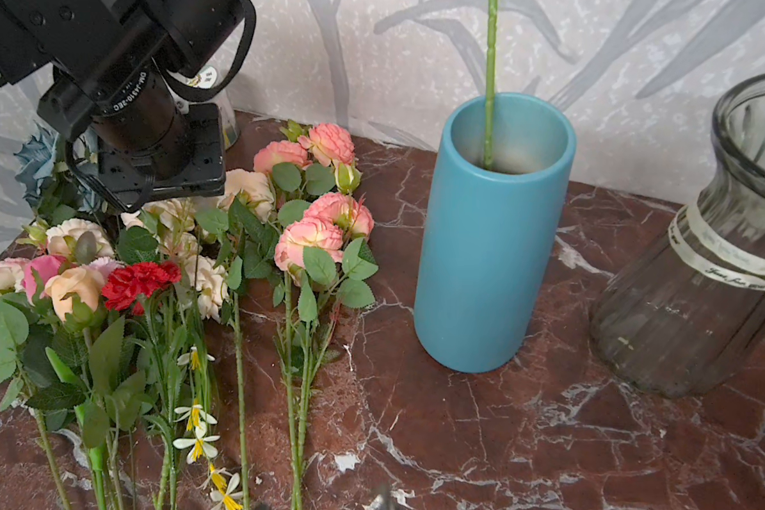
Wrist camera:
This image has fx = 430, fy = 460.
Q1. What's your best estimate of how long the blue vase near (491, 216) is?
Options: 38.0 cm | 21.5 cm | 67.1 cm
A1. 21.5 cm

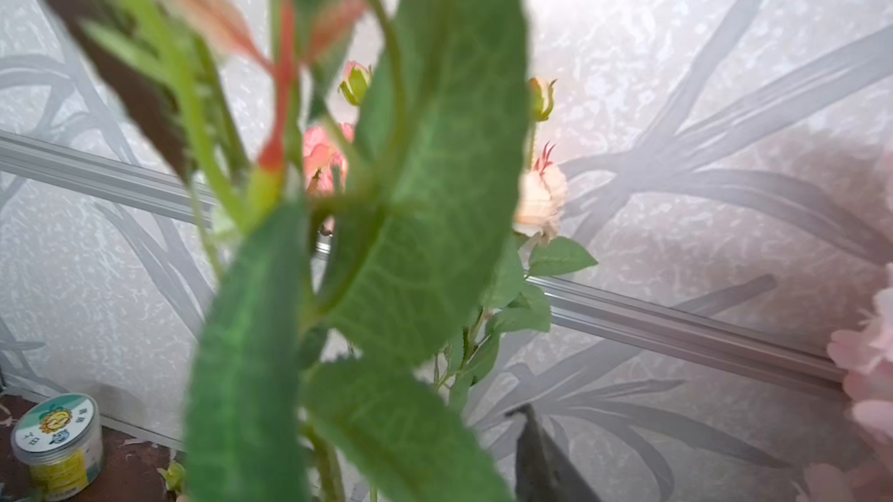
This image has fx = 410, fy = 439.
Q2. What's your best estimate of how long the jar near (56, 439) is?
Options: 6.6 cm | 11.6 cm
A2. 11.6 cm

